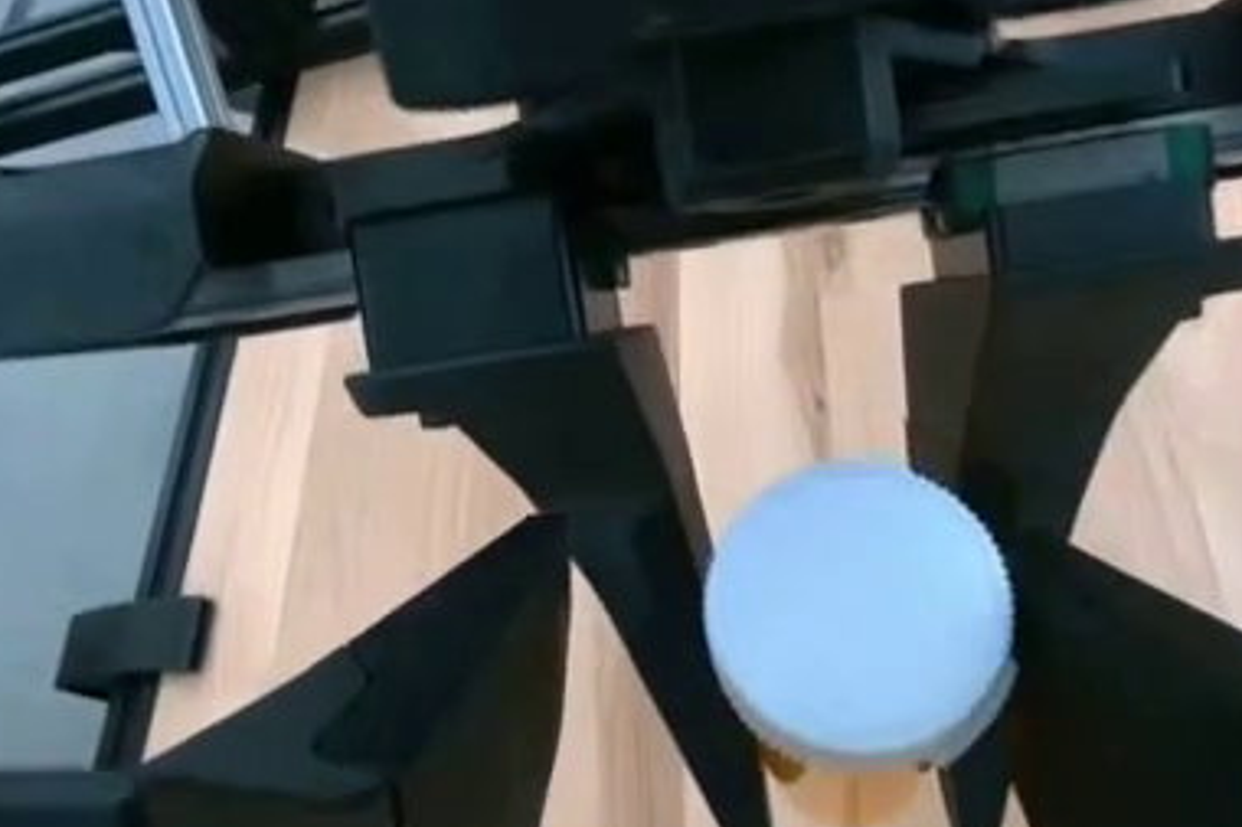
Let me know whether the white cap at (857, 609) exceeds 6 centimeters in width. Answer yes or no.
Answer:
no
